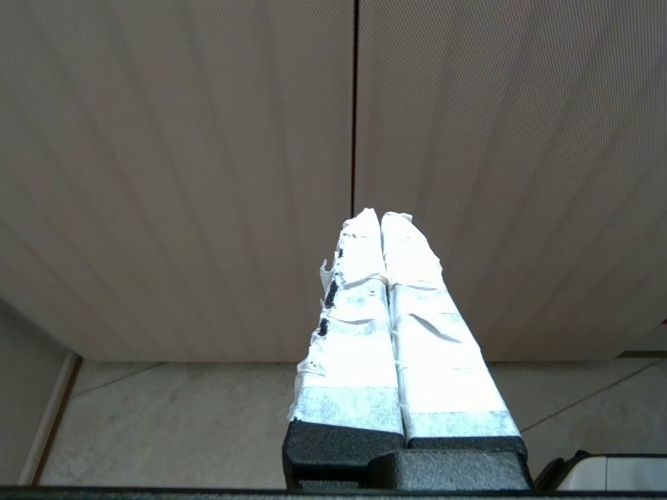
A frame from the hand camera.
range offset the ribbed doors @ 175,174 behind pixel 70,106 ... 5.1 centimetres.
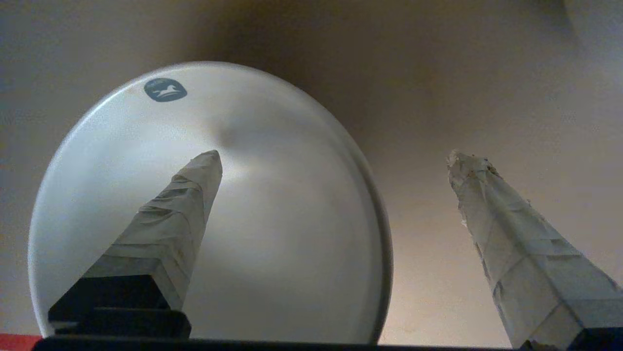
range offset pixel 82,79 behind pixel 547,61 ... 3.3 centimetres.
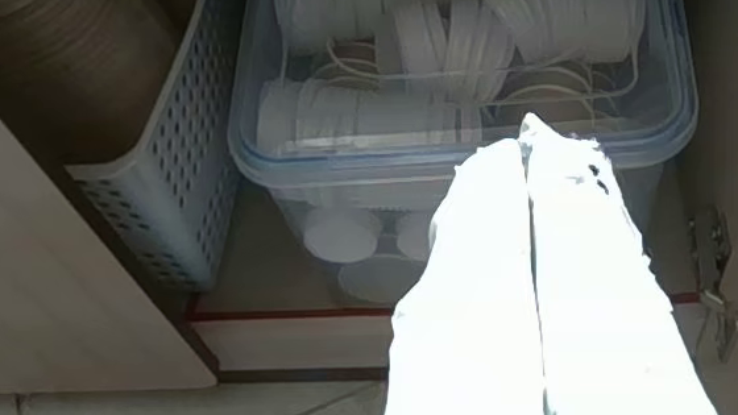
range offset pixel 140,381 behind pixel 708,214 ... 14.2 centimetres.
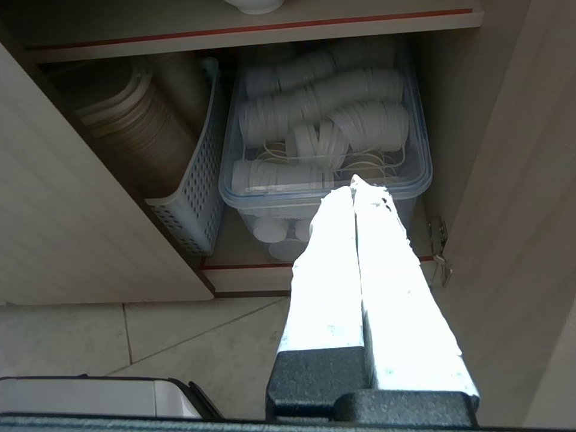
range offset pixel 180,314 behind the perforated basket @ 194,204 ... 13.4 centimetres.
